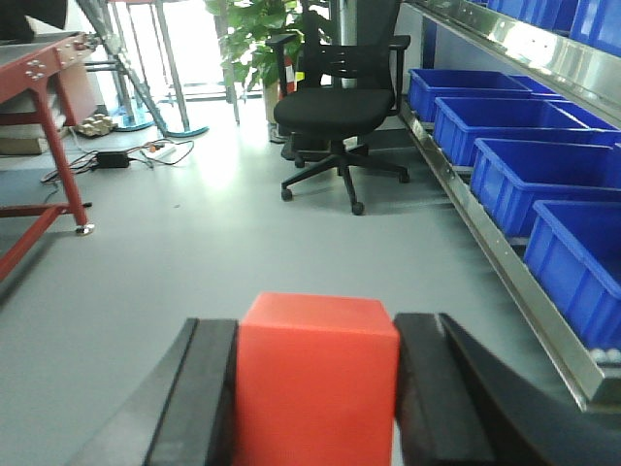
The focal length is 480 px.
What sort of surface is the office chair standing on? It is standing on a smooth, grey floor.
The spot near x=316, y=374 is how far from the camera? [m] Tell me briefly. Maybe 0.09 m.
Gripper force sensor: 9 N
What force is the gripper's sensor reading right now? The gripper's force sensor is reading 9 N.
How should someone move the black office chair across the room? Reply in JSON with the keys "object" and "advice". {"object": "black office chair", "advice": "Roll it gently on its wheels and steer it clear of the shelves and cables."}
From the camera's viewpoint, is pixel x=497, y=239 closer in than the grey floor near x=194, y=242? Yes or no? yes
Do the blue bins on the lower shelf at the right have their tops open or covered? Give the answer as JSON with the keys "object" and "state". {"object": "blue bins", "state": "open"}
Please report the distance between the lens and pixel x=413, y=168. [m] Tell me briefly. 2.54 m, roughly.
